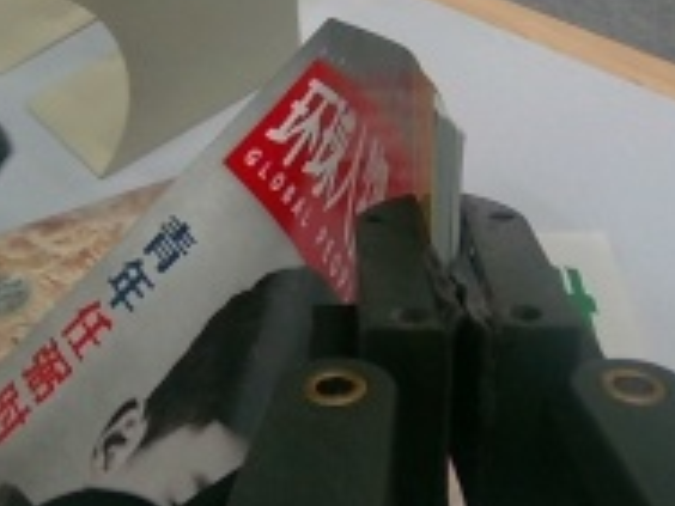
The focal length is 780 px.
* **distance from camera to the spot at pixel (192, 12):** 15 inches
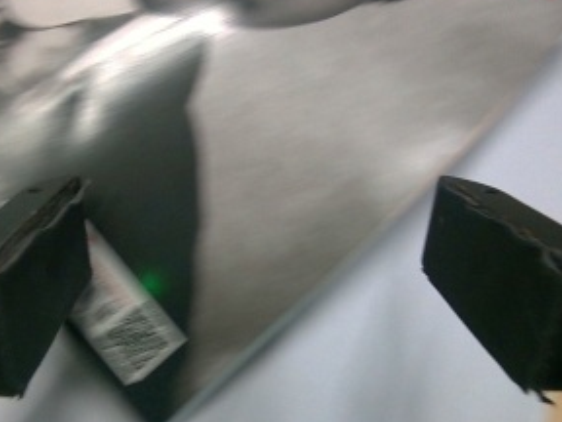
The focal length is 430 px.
* **distance from camera to the spot at pixel (110, 241):** 4 inches
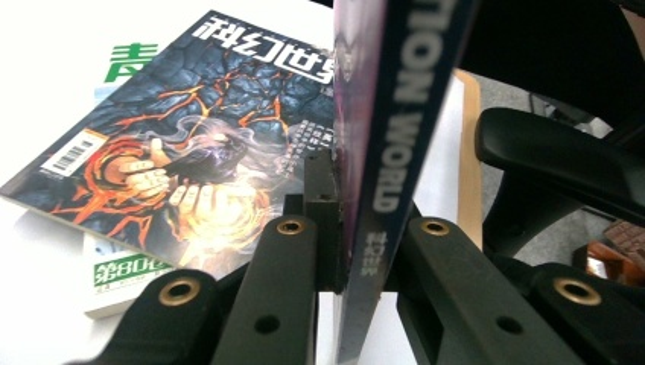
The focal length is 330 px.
* **distance from camera to the spot at pixel (513, 152):** 14 inches
